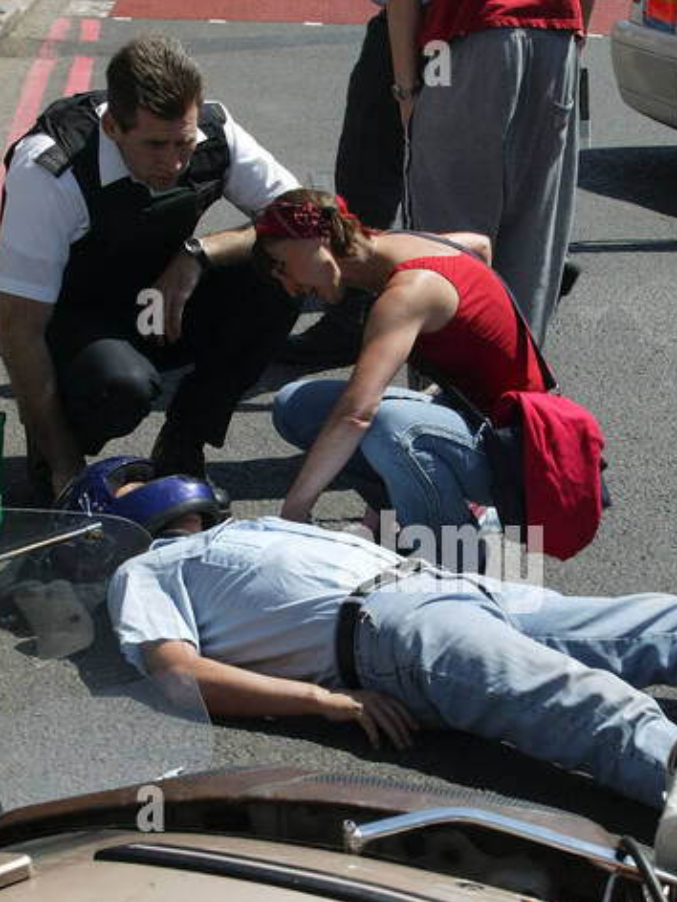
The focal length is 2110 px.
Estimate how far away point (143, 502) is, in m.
3.979
